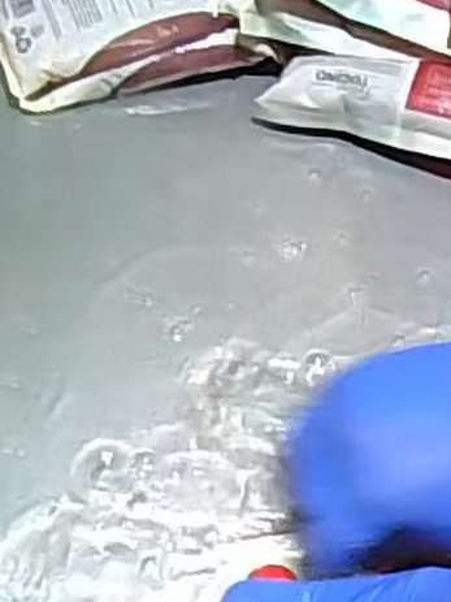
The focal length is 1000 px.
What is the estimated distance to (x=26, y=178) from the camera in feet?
1.85

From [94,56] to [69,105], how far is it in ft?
0.11

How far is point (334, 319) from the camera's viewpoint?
0.51 m

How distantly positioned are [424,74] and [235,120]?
114 mm

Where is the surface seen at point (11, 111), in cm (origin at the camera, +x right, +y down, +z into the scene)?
(-12.2, -10.9, 59.0)

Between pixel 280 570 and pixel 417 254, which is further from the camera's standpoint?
pixel 417 254

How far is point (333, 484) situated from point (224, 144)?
0.867ft

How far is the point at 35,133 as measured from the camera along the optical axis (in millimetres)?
589

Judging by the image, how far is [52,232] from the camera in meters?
0.54

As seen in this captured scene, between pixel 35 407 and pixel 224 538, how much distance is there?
0.11 meters

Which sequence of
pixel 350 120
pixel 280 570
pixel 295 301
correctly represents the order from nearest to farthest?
1. pixel 280 570
2. pixel 295 301
3. pixel 350 120

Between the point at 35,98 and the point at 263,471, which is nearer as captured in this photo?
the point at 263,471

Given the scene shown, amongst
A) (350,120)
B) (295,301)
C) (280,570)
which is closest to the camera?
(280,570)

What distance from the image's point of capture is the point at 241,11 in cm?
58.9

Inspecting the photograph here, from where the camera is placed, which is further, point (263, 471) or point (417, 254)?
point (417, 254)

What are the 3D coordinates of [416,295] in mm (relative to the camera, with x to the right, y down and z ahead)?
(100, -3, 521)

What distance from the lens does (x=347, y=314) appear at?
1.684 ft

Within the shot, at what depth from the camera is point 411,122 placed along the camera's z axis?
56.3 cm

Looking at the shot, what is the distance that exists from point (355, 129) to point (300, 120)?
0.03 metres

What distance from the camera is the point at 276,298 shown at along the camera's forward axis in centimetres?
52.0

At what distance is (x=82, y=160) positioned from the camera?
57.7 centimetres

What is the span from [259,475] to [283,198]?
17.2 cm

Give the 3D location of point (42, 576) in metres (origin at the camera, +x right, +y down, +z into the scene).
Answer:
(-0.075, 0.114, 0.426)
